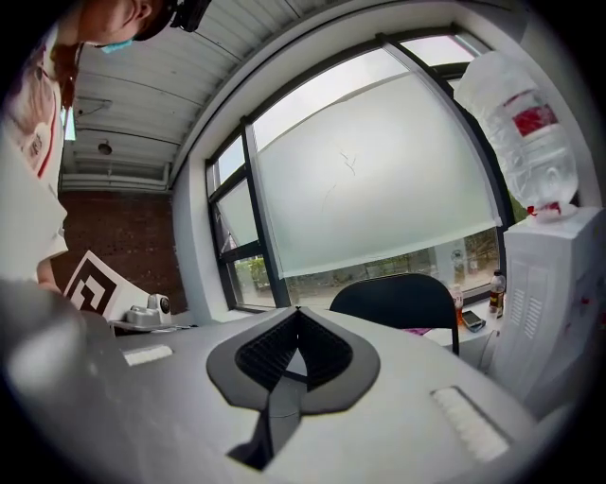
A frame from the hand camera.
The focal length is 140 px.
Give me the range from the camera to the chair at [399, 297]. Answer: I'd estimate 0.385 meters.
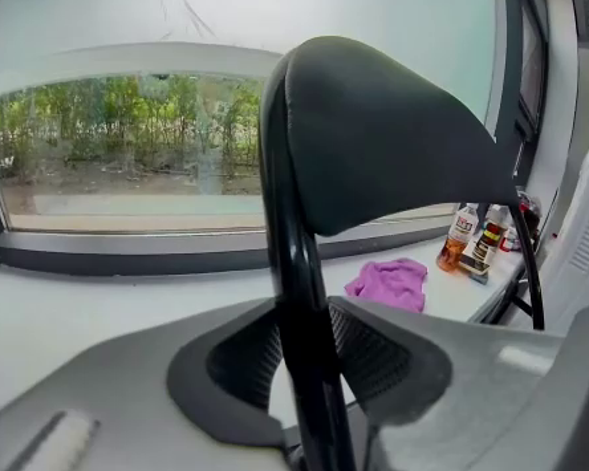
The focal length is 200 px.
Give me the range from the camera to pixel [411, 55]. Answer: I'd estimate 0.314 meters.
